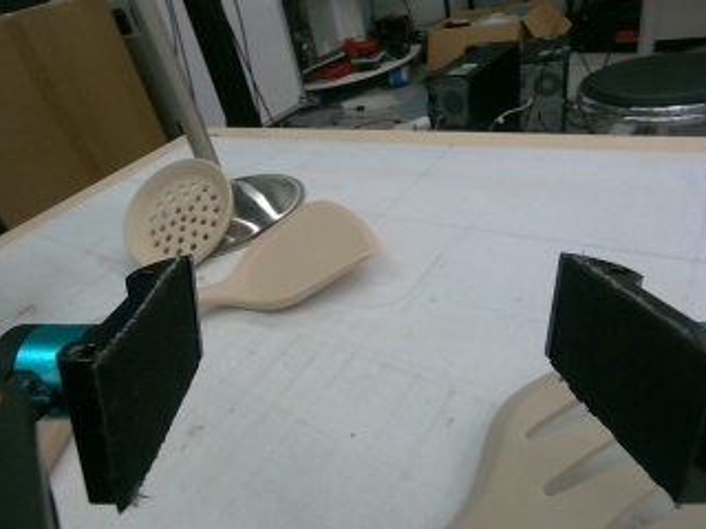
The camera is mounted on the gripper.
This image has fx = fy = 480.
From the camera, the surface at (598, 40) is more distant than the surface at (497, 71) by 0.60 meters.
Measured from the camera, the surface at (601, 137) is 0.40 meters away.
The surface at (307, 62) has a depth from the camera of 2.97 meters.
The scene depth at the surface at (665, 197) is 0.31 meters.
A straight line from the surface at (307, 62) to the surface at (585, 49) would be 1.55 meters long.
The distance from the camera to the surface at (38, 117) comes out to 1.70 meters.
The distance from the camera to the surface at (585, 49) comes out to 2.35 meters.
